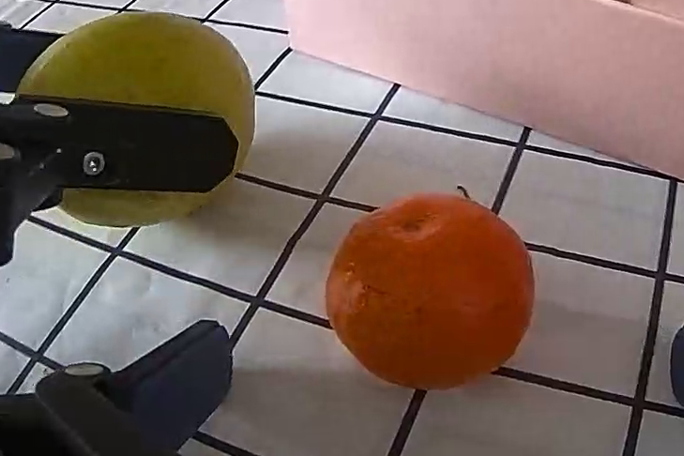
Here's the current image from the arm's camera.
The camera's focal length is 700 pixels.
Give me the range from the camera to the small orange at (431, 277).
5.2 inches
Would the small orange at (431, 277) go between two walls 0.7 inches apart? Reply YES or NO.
NO
